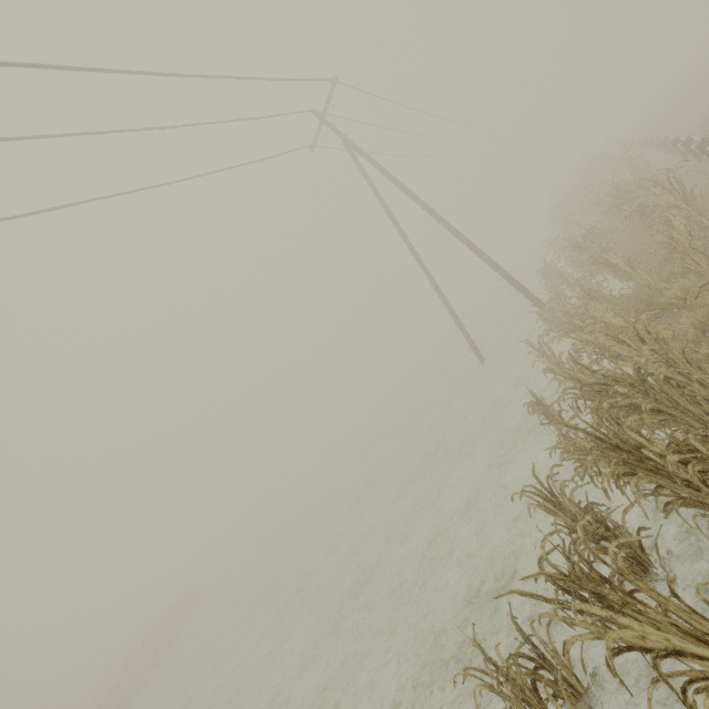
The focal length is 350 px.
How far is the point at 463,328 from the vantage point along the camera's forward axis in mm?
16094

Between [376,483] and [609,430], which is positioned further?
[376,483]

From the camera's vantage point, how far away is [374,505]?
15.4 metres

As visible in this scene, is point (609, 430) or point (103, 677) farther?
point (103, 677)

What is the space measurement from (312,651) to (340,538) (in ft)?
17.8

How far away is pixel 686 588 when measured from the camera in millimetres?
4191

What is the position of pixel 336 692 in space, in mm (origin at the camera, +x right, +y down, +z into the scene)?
(-415, 7682, 8047)

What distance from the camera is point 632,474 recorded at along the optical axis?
13.0 ft

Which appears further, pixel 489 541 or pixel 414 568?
pixel 414 568

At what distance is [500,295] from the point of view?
29.8 metres

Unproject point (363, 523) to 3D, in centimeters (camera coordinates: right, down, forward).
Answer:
(39, 708, 1486)

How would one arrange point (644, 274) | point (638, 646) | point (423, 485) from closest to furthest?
1. point (638, 646)
2. point (644, 274)
3. point (423, 485)

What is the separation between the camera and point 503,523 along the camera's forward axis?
7.76 meters

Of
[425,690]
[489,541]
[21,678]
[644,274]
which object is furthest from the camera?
[21,678]

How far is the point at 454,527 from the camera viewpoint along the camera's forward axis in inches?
361

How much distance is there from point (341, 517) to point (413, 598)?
10.0 metres

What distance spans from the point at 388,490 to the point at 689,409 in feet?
41.4

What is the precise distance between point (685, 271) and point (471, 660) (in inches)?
341

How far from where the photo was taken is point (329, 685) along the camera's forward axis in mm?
8469
